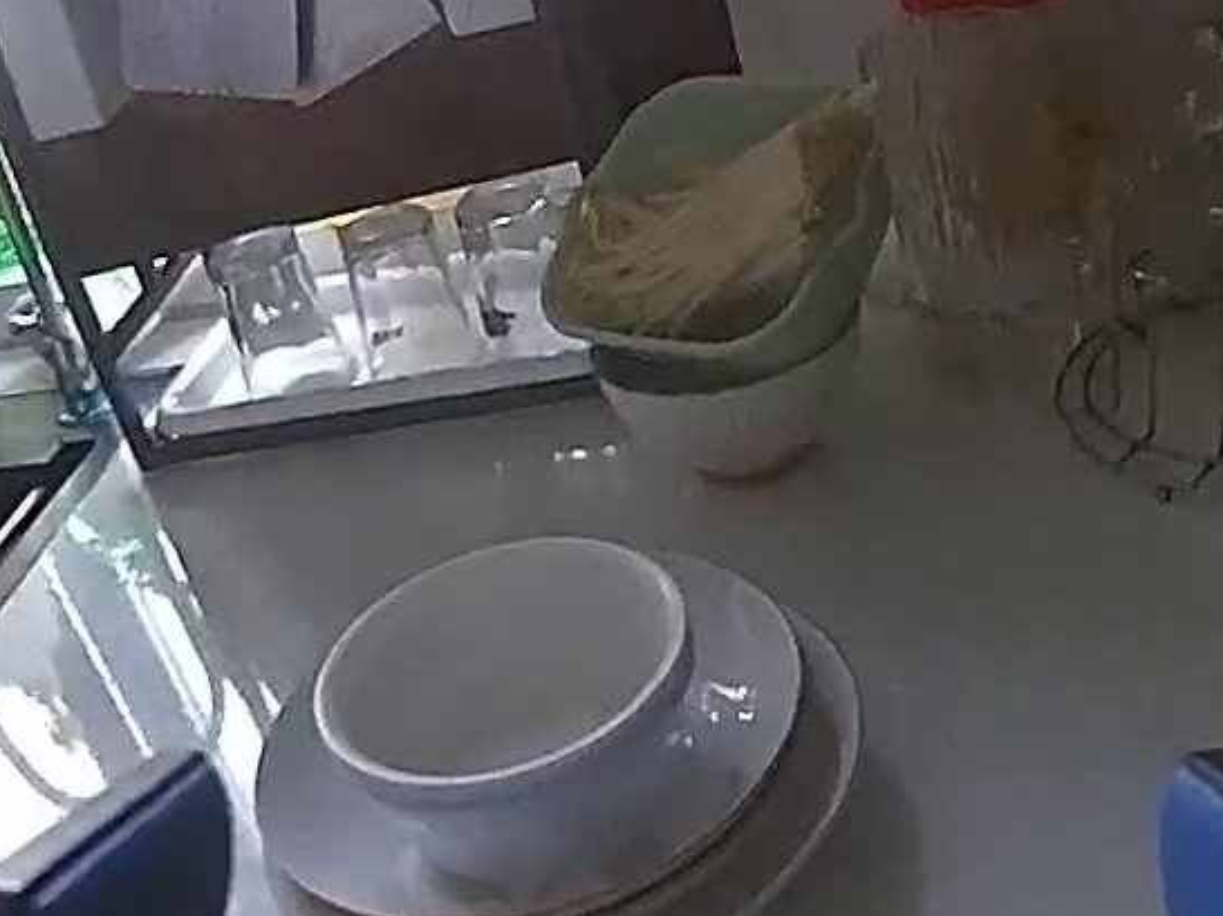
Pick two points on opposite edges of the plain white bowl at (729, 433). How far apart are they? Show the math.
Physical size ≈ 9.2 cm
Edge pixels: (622, 423), (846, 393)
Apparent size = sqrt((846 - 622)^2 + (423 - 393)^2) = 226 px
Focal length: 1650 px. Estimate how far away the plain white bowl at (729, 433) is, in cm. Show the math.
Depth = focal length * physical size / apparent size = 1650 * 9.2 / 226 = 67.2 cm
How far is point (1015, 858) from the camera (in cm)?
47.8
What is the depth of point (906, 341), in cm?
77.6
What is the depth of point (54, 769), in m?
0.629
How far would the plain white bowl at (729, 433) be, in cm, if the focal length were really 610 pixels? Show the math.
Depth = focal length * physical size / apparent size = 610 * 9.2 / 226 = 24.8 cm
